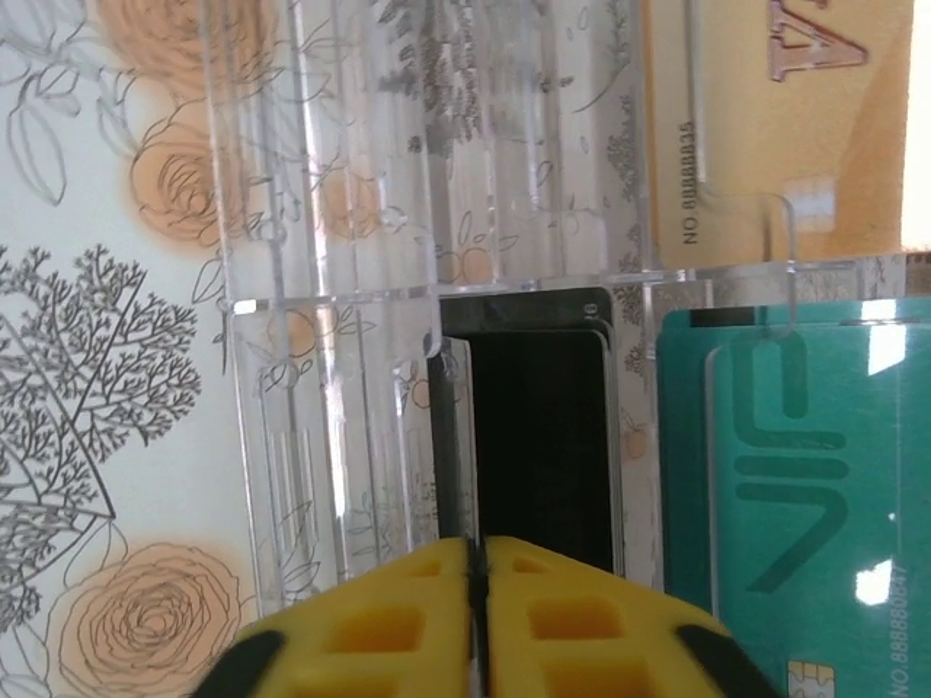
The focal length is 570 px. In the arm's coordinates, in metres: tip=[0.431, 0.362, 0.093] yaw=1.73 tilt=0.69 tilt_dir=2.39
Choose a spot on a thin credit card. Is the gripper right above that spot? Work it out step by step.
Thin credit card: pixel (777, 101)
Going straight down, the gripper lands at: (325, 473)
Error right in the image ≈ 0.056 m
Error up in the image ≈ 0.080 m
Image right, in the arm's axes = (cos(yaw), sin(yaw)) = (cos(1.73), sin(1.73)) = (-0.159, 0.987)
Image up, in the arm's axes = (-sin(yaw), cos(yaw)) = (-0.987, -0.159)
Move = error right × image right + error up × image up = 0.056 × (-0.159, 0.987) + 0.080 × (-0.987, -0.159) = (-0.088, 0.043) m
New position = tip + move = (0.431, 0.362) + (-0.088, 0.043) = (0.343, 0.405) m
Length of the move = √((-0.088)² + 0.043²) = 0.098 m
Lined up (within 0.02 m)? 0.098 ≥ 0.02, so no
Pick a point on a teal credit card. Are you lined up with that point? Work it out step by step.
Teal credit card: pixel (796, 429)
Going straight down, the gripper lands at: (325, 473)
Error right in the image ≈ 0.060 m
Error up in the image ≈ 0.018 m
Image right, in the arm's axes = (cos(yaw), sin(yaw)) = (cos(1.73), sin(1.73)) = (-0.159, 0.987)
Image up, in the arm's axes = (-sin(yaw), cos(yaw)) = (-0.987, -0.159)
Move = error right × image right + error up × image up = 0.060 × (-0.159, 0.987) + 0.018 × (-0.987, -0.159) = (-0.027, 0.056) m
New position = tip + move = (0.431, 0.362) + (-0.027, 0.056) = (0.404, 0.418) m
Length of the move = √((-0.027)² + 0.056²) = 0.062 m
Lined up (within 0.02 m)? 0.062 ≥ 0.02, so no
